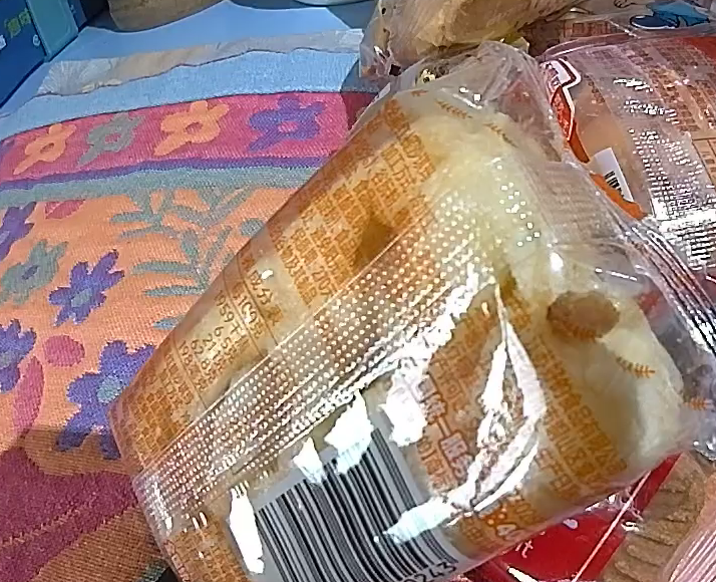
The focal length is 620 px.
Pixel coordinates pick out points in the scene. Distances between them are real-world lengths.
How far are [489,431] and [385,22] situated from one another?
0.465 feet

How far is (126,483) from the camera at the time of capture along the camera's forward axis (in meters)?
0.123

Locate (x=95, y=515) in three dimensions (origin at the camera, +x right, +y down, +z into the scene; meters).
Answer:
(-0.059, 0.045, 0.118)

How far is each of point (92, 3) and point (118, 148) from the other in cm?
25.3

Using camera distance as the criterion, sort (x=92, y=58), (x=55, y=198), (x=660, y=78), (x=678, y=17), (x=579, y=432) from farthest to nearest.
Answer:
(x=92, y=58) > (x=55, y=198) > (x=678, y=17) > (x=660, y=78) > (x=579, y=432)

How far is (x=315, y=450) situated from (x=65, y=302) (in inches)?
4.95

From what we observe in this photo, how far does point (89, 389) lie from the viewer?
14.1cm

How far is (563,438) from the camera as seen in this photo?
0.058m

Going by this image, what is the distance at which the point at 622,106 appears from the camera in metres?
0.104

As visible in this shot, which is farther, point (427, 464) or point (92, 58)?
point (92, 58)

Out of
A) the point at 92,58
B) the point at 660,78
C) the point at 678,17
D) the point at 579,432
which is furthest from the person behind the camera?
the point at 92,58

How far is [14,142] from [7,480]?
0.554 ft

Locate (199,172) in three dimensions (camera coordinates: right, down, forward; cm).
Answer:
(-5.2, -3.8, 19.1)

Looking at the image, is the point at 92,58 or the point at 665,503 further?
the point at 92,58

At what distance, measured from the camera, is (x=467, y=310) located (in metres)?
0.064

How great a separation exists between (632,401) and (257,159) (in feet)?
0.509

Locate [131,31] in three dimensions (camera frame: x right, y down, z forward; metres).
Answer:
(-0.149, -0.162, 0.347)

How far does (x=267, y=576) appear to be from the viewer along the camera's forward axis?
2.75 inches

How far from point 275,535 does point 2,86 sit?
365mm

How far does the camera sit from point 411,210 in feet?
0.227

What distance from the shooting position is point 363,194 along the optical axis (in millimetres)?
73

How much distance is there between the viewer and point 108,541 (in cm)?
11.4

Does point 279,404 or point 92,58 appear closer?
point 279,404
